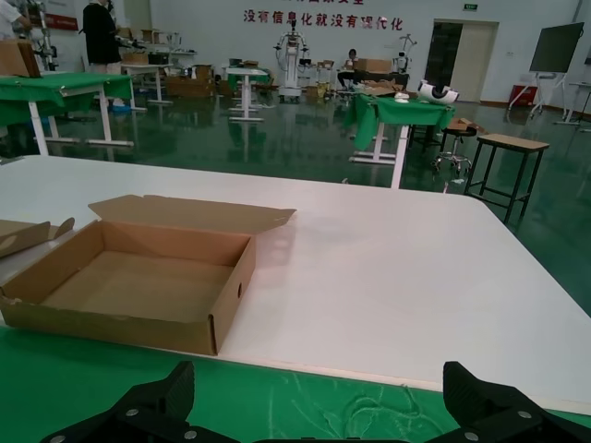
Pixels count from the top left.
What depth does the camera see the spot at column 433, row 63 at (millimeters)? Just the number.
6778
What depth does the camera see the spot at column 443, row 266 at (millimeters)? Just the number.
579
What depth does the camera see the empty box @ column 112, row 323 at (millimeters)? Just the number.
369
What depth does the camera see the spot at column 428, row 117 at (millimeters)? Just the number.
2539
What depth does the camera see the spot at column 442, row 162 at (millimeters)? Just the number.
4059
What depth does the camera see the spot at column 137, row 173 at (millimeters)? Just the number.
940
